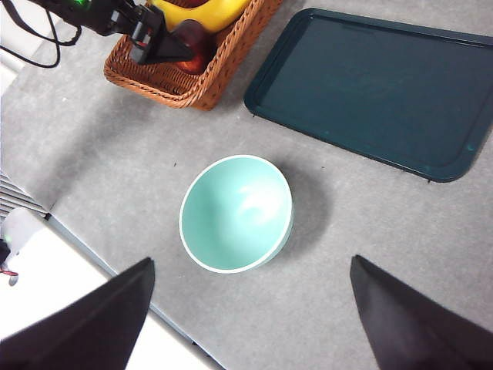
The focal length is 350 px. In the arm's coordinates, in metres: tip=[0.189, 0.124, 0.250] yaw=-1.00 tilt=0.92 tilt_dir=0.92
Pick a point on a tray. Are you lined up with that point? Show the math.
Tray: at (377, 84)
Spot straight below the gripper: (357, 325)
Error right in the image ≈ 0.056 m
Error up in the image ≈ 0.245 m
Image right, in the arm's axes = (cos(yaw), sin(yaw)) = (cos(-1.00), sin(-1.00)) = (0.540, -0.841)
Image up, in the arm's axes = (-sin(yaw), cos(yaw)) = (0.841, 0.540)
Move = error right × image right + error up × image up = 0.056 × (0.540, -0.841) + 0.245 × (0.841, 0.540) = (0.236, 0.085) m
New position = tip + move = (0.189, 0.124) + (0.236, 0.085) = (0.425, 0.209) m
Distance to move = √(0.236² + 0.085²) = 0.251 m
Lined up (within 0.02 m)? 0.251 ≥ 0.02, so no
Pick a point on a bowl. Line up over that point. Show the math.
Bowl: at (236, 214)
Spot straight below the gripper: (357, 325)
Error right in the image ≈ -0.116 m
Error up in the image ≈ 0.119 m
Image right, in the arm's axes = (cos(yaw), sin(yaw)) = (cos(-1.00), sin(-1.00)) = (0.540, -0.841)
Image up, in the arm's axes = (-sin(yaw), cos(yaw)) = (0.841, 0.540)
Move = error right × image right + error up × image up = -0.116 × (0.540, -0.841) + 0.119 × (0.841, 0.540) = (0.037, 0.162) m
New position = tip + move = (0.189, 0.124) + (0.037, 0.162) = (0.226, 0.286) m
Distance to move = √(0.037² + 0.162²) = 0.166 m
Lined up before moving (within 0.02 m)? 0.166 ≥ 0.02, so no
